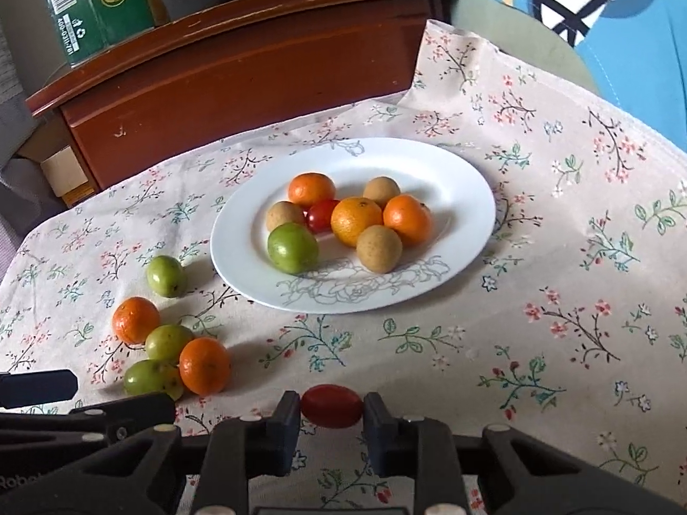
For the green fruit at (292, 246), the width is three centimetres.
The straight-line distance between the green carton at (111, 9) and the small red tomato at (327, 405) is forty-two centimetres.
